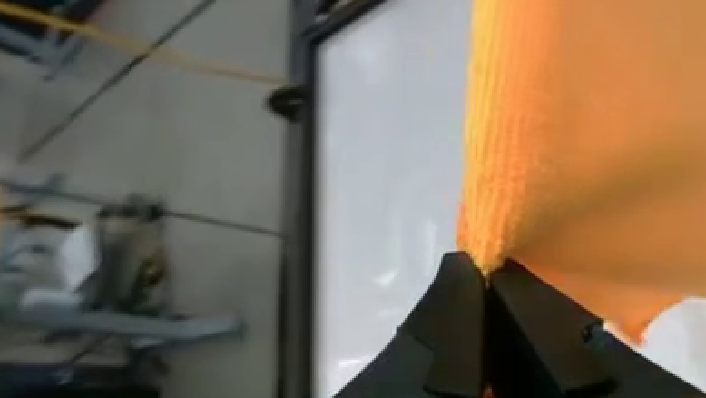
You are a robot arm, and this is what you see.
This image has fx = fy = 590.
The z-distance from the camera to the surface at (411, 251) is two feet.
From the look of it, the surface at (251, 42) is ten feet from the camera.
The distance between the lens and the surface at (129, 228) is eleven feet.
In this image, the depth of the surface at (146, 337) is roughly eight feet.
The camera is separated from the surface at (127, 228) by eleven feet.
The vector from the surface at (434, 335) to the surface at (127, 228) has a length of eleven feet.
